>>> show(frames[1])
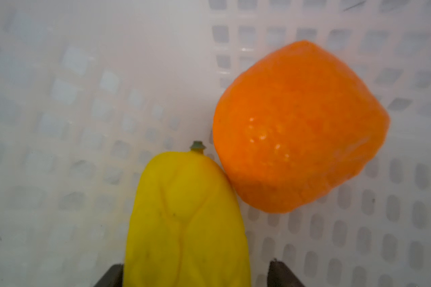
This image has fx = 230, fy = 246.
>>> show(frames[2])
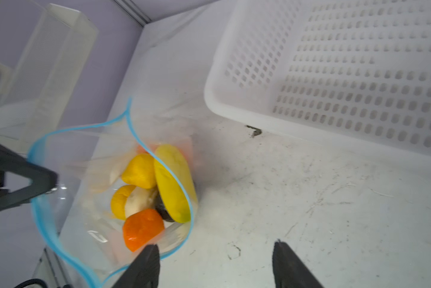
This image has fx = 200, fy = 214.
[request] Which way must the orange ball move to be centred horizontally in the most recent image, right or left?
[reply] right
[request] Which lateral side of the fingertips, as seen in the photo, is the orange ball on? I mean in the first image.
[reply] right
